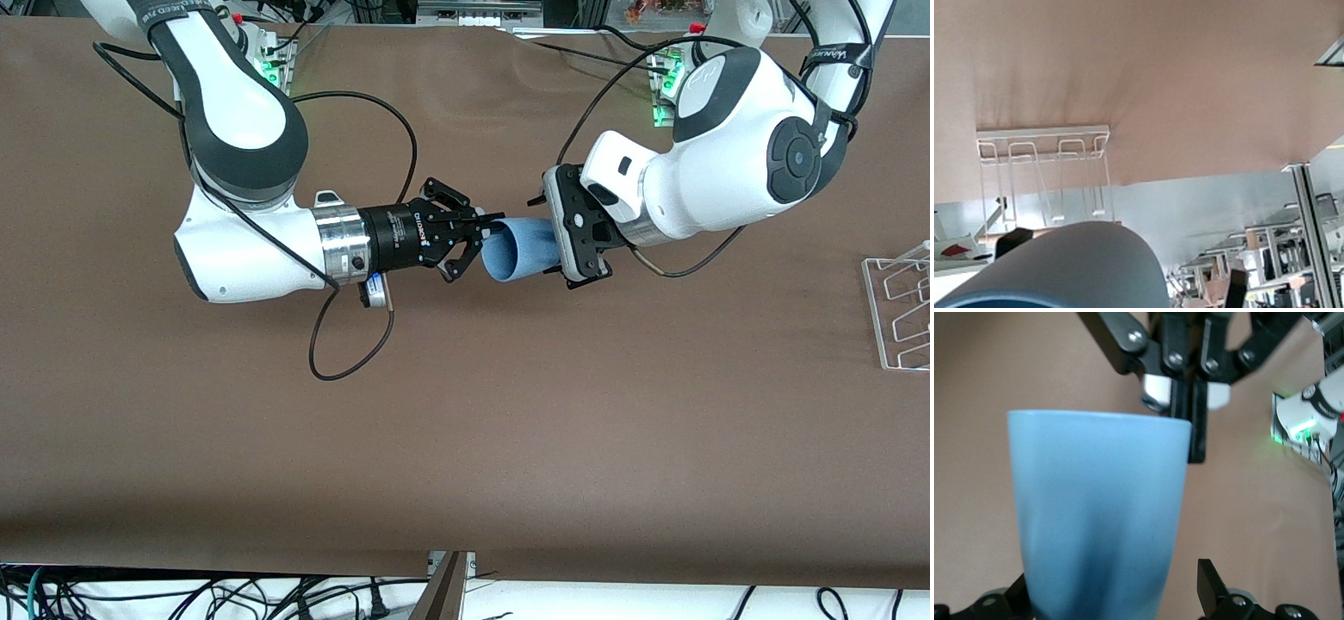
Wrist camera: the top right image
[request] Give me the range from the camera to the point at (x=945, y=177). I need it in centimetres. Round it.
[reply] 113
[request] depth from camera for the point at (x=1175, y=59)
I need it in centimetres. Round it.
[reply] 80
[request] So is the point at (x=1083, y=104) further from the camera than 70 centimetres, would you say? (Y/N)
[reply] Y.
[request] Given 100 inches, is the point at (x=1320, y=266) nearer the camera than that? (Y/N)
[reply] Y.
